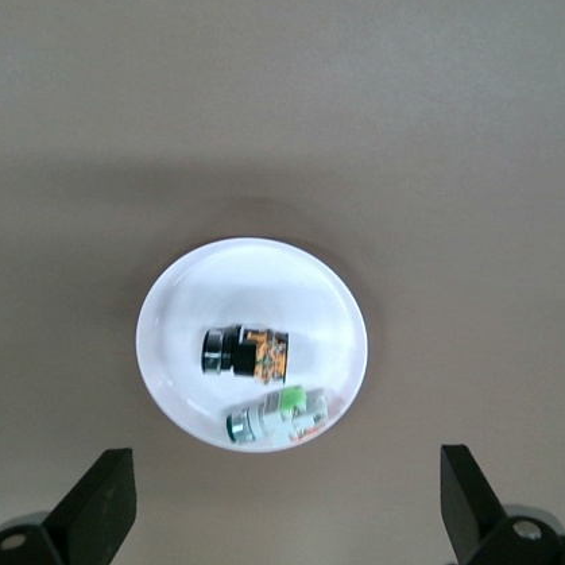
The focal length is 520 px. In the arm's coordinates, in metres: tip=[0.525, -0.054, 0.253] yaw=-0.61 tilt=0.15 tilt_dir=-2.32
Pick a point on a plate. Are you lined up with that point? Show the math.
Plate: pixel (251, 283)
Going straight down, the gripper lands at: (310, 261)
Offset right in the picture: about -0.047 m
Offset up in the picture: about -0.020 m
Picture right, in the arm's axes = (cos(yaw), sin(yaw)) = (cos(-0.61), sin(-0.61)) = (0.820, -0.573)
Picture up, in the arm's axes = (-sin(yaw), cos(yaw)) = (0.573, 0.820)
Move = offset right * picture right + offset up * picture up = -0.047 * (0.820, -0.573) + (-0.020) * (0.573, 0.820) = (-0.050, 0.011) m
Goal = tip + move = (0.525, -0.054) + (-0.050, 0.011) = (0.475, -0.043) m
Length of the move = sqrt((-0.050)^2 + 0.011^2) = 0.051 m
Lined up (within 0.02 m)? 0.051 >= 0.02, so no
